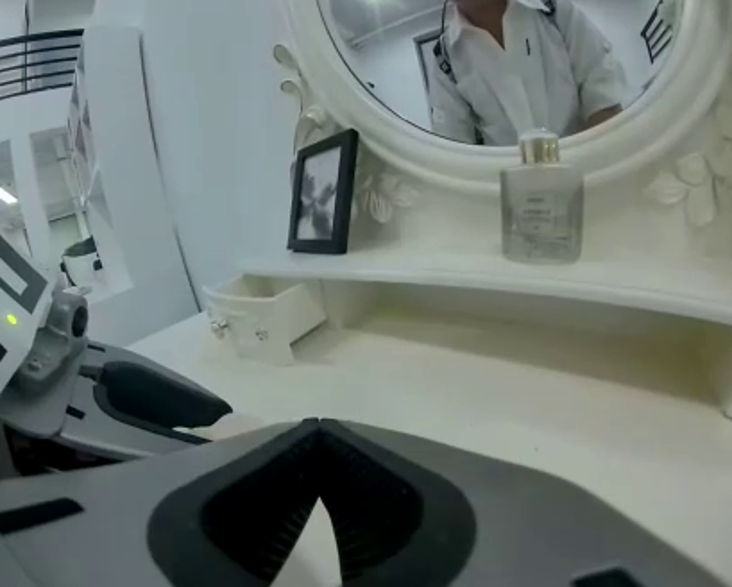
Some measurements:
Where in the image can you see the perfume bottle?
(539, 215)
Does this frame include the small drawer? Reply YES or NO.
YES.
